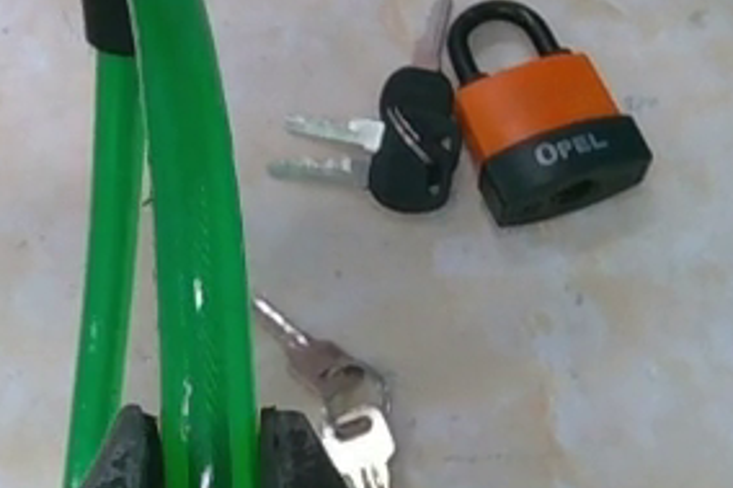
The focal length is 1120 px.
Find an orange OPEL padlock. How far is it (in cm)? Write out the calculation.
Location: (553, 143)
Edge pixels: (464, 127), (603, 80)
Span in pixels = √((603 − 464)² + (127 − 80)²) = 147 px
Actual span ≈ 4.3 cm
Distance from the camera = focal length × actual span ÷ span in pixels = 1120 × 4.3 ÷ 147 = 32.8 cm
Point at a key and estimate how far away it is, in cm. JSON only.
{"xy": [331, 370], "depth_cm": 31.0}
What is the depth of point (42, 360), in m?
0.32
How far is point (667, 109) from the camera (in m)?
0.34
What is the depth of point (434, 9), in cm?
35.5
